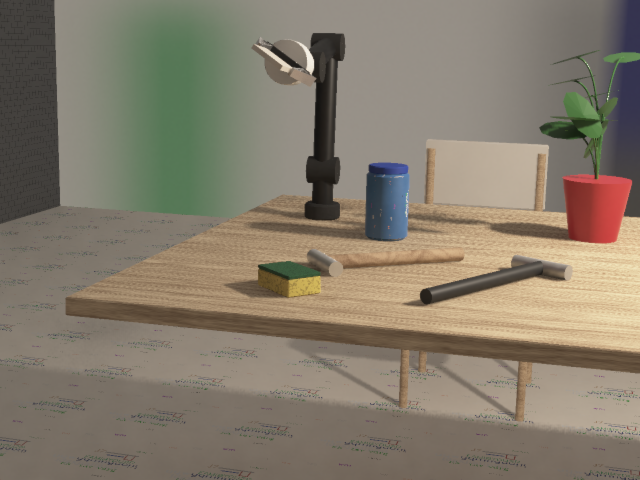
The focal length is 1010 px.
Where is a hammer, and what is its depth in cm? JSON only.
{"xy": [381, 259], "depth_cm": 180.0}
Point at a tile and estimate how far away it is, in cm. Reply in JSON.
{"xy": [272, 58], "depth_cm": 176.1}
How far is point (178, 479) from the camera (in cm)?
275.3
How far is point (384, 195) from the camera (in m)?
2.016
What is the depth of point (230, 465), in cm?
285.0
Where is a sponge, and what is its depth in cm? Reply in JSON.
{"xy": [289, 279], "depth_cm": 157.4}
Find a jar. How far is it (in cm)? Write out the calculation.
Pixel: (387, 201)
Edges: (386, 240), (388, 163)
Span in pixels = sqrt((388 - 386)^2 + (240 - 163)^2) = 77 px
Actual span: about 15.5 cm
Depth = focal length * actual span / span in pixels = 1010 * 15.5 / 77 = 203.3 cm
